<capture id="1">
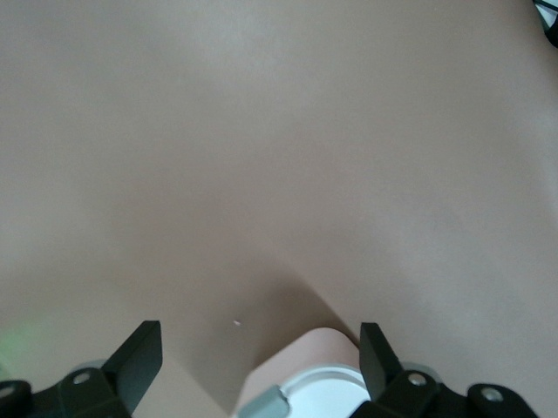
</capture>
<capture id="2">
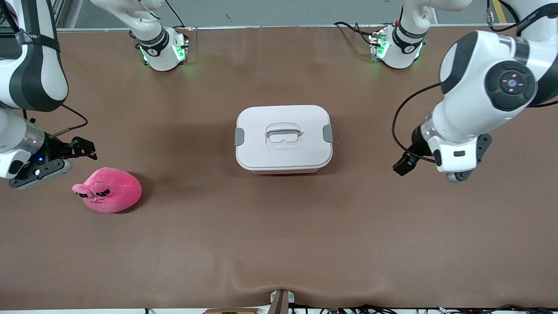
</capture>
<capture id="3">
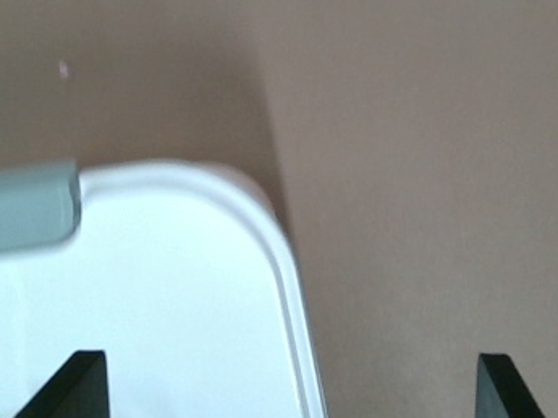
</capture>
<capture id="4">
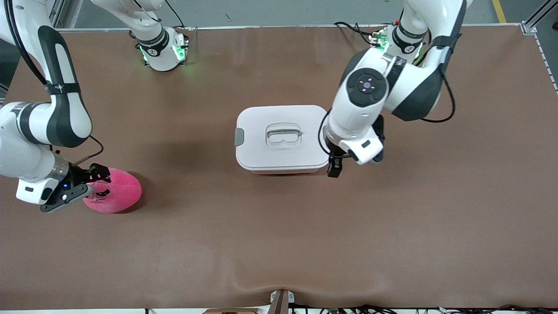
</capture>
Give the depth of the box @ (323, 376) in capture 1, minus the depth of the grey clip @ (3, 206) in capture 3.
10.9 cm.

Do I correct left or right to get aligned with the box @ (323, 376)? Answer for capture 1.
Right.

